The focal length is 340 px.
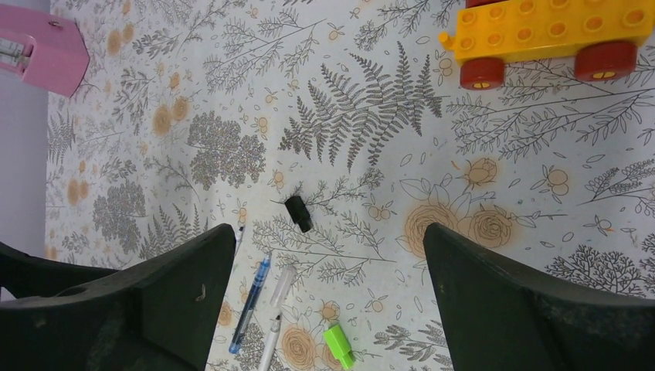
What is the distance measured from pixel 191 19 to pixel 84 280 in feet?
1.027

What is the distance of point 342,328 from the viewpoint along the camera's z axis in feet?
0.954

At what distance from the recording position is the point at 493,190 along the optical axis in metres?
0.229

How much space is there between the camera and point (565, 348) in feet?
0.199

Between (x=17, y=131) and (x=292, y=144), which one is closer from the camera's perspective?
(x=292, y=144)

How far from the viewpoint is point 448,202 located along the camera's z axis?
24.4 centimetres

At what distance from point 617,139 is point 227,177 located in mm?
331

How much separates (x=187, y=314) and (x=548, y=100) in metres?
0.234

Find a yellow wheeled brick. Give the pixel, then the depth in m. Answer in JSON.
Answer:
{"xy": [541, 35], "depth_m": 0.189}

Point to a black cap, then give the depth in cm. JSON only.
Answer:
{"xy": [298, 214], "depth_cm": 30.2}

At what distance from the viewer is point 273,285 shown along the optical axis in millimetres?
332

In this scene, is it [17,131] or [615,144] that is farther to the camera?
[17,131]

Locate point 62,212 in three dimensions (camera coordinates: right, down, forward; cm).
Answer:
(-48.1, 4.1, 59.4)

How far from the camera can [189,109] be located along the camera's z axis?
40.2cm

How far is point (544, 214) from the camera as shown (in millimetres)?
213

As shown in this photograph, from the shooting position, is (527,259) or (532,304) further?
(527,259)

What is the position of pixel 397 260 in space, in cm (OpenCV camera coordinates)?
(5.3, 5.6, 26.5)

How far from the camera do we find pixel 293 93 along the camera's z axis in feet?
1.045

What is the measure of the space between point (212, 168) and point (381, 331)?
0.249 meters
